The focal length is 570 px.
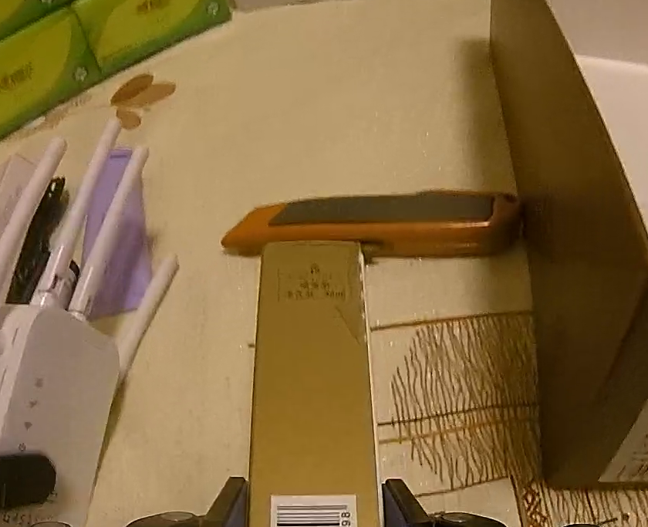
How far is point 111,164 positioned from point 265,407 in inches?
9.34

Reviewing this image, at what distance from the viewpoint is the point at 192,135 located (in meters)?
0.375

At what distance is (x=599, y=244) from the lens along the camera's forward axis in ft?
0.474

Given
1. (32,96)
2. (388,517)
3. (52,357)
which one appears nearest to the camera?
(388,517)

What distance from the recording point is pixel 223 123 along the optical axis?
0.379 meters

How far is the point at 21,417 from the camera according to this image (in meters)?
0.172

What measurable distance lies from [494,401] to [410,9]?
0.385m

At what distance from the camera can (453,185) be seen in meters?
0.309

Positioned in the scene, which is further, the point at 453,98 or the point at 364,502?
the point at 453,98

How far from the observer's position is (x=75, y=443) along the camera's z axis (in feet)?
0.647

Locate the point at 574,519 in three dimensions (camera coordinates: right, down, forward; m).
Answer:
(0.091, 0.089, 0.179)

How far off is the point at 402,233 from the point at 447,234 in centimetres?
2.1

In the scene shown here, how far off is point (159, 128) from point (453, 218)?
22.6 centimetres

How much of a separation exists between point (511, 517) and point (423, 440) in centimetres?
4.5

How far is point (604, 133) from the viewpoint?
13.7 centimetres

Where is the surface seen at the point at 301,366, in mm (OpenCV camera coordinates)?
(-6, 25, 141)

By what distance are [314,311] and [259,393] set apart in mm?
29

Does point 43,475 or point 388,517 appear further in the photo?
point 43,475

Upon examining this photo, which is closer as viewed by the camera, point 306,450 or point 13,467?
point 306,450

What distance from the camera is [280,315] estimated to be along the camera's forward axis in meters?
0.152

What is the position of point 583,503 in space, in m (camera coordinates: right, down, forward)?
(0.096, 0.084, 0.182)

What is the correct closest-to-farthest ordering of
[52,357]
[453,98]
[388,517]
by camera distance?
[388,517] < [52,357] < [453,98]

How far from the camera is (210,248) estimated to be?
0.974ft
